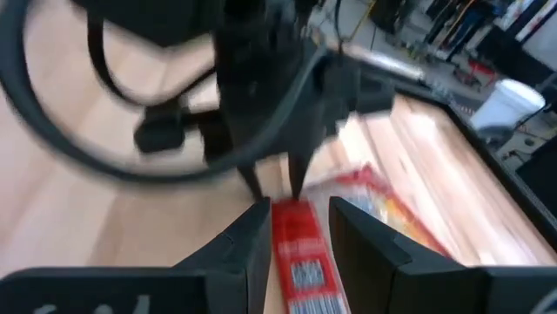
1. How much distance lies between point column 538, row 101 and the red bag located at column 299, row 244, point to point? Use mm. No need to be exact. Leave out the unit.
2679
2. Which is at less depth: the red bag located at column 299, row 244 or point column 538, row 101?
red bag located at column 299, row 244
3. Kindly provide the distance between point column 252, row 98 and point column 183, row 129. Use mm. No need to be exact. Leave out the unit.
69
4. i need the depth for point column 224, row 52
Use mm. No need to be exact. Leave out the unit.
163
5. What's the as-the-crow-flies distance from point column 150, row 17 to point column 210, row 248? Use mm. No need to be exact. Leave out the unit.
83
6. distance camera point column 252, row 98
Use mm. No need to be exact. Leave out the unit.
156
